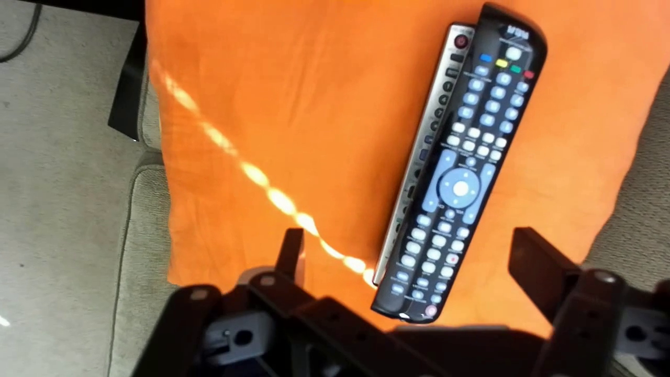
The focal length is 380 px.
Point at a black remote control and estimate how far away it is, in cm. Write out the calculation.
Location: (505, 56)
Endpoints: (429, 156), (494, 180)
Apparent span = √((494 − 429)² + (180 − 156)²) = 69 px
Actual span ≈ 4.4 cm
Distance = focal length × actual span / apparent span = 380 × 4.4 / 69 = 24.2 cm
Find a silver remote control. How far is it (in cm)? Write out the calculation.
Location: (461, 32)
Endpoints: (386, 232), (464, 24)
Apparent span = √((464 − 386)² + (232 − 24)²) = 222 px
Actual span ≈ 14.8 cm
Distance = focal length × actual span / apparent span = 380 × 14.8 / 222 = 25.3 cm
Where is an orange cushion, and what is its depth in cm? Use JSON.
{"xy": [291, 79], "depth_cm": 25.9}
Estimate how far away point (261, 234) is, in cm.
30.6
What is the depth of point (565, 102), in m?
0.267
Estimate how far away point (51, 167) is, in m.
1.006
